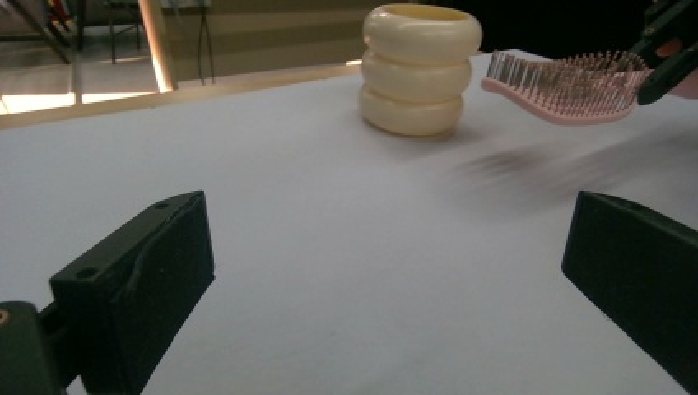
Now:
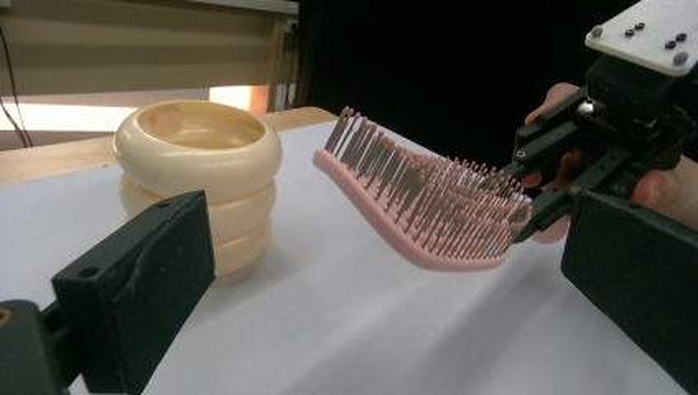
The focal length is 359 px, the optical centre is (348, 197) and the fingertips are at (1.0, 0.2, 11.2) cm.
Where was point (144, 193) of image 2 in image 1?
[380, 59]
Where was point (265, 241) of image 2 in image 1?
[458, 114]
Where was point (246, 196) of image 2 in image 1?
[451, 65]
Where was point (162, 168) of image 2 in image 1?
[396, 37]
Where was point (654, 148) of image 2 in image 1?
out of view
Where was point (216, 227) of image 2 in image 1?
[426, 91]
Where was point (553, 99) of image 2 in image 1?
out of view
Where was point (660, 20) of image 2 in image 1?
out of view
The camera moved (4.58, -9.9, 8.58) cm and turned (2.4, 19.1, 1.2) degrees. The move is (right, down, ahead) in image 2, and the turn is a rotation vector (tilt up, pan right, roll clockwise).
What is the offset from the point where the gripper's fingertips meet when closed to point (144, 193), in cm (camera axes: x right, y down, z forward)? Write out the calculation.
Match in image 1: (380, 59)
Lens distortion: small
With the camera's turn undone = (380, 59) rotated by (-2.4, -19.1, -1.2) degrees = (256, 73)
Disparity in y = 73 - 193 = -120 px
Pixels from centre = 73 - 197 = -124 px
Depth = (focal length · move down - pixels from centre · move ahead) / disparity = (359 · (-9.9) - (-124) · 8.58) / (-120) = (-3554.1 - (-1063.92)) / (-120) = -2490.18 / (-120) = 20.8 cm
Right of the camera ≈ -12.0 cm
Down from the camera ≈ -0.3 cm
From the fingertips = (right, down, depth) - fingertips = (-12.0, -0.3, 20.8) - (1.0, 0.2, 11.2) = (-13.0, -0.5, 9.6) cm
Is that point where the fingertips would close? no
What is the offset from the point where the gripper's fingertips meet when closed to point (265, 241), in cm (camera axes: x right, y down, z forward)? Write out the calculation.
Match in image 1: (458, 114)
Lens distortion: small
With the camera's turn undone = (458, 114) rotated by (-2.4, -19.1, -1.2) degrees = (333, 132)
Disparity in y = 132 - 241 = -109 px
Pixels from centre = 132 - 197 = -65 px
Depth = (focal length · move down - pixels from centre · move ahead) / disparity = (359 · (-9.9) - (-65) · 8.58) / (-109) = (-3554.1 - (-557.7)) / (-109) = -2996.4 / (-109) = 27.5 cm
Right of the camera = (x - centre x) · depth / focal length = (265 - 348) · 27.5 / 359 = -6.4 cm
Down from the camera = (y - centre y) · depth / focal length = (241 - 197) · 27.5 / 359 = 3.4 cm
From the fingertips = (right, down, depth) - fingertips = (-6.4, 3.4, 27.5) - (1.0, 0.2, 11.2) = (-7.4, 3.2, 16.3) cm
Is that point where the fingertips would close? no
